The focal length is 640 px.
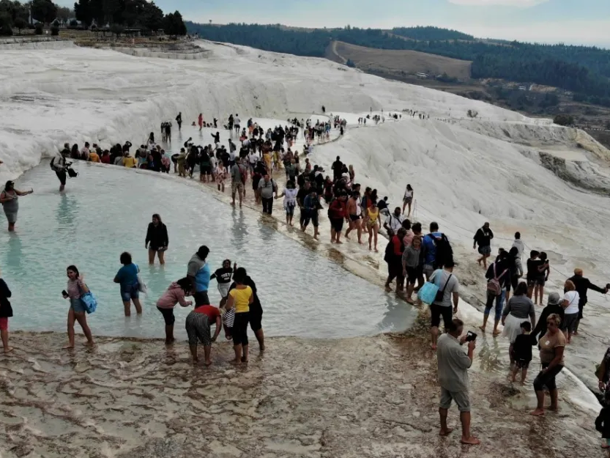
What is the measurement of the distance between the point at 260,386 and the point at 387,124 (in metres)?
37.7

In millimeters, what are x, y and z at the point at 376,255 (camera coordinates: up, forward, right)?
(-568, 13725, 1546)

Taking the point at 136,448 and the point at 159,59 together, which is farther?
the point at 159,59

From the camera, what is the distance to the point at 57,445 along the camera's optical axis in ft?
21.3

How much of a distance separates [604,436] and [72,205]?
1209 centimetres

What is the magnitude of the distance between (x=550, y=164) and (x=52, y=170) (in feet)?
168

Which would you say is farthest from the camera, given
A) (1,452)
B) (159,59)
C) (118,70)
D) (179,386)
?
(159,59)

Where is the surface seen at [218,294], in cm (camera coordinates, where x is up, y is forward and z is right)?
(-110, 1074, -146)

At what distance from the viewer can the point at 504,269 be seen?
34.4ft

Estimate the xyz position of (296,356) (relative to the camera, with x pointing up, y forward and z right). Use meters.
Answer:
(-1.77, 8.85, -0.11)

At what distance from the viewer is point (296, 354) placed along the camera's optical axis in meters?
8.91

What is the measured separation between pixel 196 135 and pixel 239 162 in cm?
1458

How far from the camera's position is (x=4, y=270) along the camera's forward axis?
1088cm

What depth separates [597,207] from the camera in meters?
45.4

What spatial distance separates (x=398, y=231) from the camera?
35.5ft

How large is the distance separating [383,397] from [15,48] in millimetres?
58237

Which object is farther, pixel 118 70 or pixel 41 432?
pixel 118 70

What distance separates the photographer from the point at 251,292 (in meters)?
8.14

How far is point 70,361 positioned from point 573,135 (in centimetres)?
7490

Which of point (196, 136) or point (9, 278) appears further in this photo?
point (196, 136)

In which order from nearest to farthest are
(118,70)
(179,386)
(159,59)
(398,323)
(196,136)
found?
(179,386)
(398,323)
(196,136)
(118,70)
(159,59)

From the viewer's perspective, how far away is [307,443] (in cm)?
691

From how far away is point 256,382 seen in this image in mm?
8011
